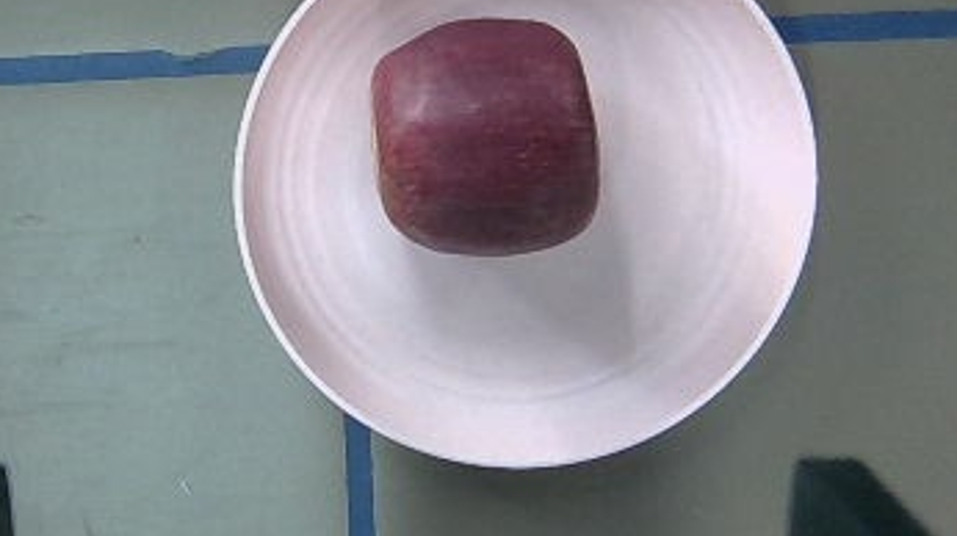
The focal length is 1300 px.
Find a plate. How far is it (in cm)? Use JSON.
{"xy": [573, 352], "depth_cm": 46.7}
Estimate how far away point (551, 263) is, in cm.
46.5
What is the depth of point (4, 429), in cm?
49.2
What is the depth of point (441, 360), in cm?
46.8
